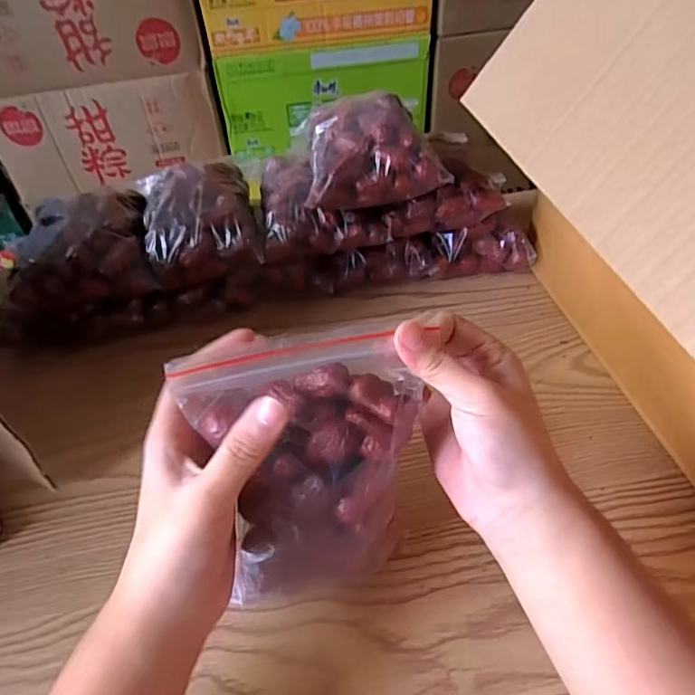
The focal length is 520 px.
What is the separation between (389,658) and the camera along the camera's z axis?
1.006ft

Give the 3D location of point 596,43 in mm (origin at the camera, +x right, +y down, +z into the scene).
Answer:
(166, -202, 348)

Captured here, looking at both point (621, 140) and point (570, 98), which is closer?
point (621, 140)

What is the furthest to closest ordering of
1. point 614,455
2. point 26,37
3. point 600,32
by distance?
1. point 26,37
2. point 614,455
3. point 600,32

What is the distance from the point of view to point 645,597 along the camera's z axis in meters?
0.24

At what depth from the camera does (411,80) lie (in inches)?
40.82

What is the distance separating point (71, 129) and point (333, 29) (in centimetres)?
51.4

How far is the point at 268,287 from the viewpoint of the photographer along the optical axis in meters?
0.53

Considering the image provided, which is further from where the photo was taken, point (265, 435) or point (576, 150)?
point (576, 150)

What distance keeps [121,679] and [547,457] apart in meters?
0.21

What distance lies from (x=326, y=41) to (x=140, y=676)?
1011mm

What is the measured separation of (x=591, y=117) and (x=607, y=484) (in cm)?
25.3

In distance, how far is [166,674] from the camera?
230mm

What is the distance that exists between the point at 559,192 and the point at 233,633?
1.131ft

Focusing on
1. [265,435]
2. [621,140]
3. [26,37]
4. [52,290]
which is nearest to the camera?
[265,435]

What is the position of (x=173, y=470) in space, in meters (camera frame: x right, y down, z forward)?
(-0.083, 0.059, 0.250)

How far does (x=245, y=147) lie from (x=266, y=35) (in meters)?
0.21

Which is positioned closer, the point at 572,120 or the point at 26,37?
the point at 572,120

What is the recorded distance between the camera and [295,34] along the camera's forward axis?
0.93 meters

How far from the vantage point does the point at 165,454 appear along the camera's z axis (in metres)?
0.26

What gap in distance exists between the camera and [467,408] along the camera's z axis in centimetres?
25.9

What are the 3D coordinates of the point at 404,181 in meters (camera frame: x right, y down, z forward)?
(0.050, -0.144, 0.454)

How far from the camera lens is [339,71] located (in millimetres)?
997
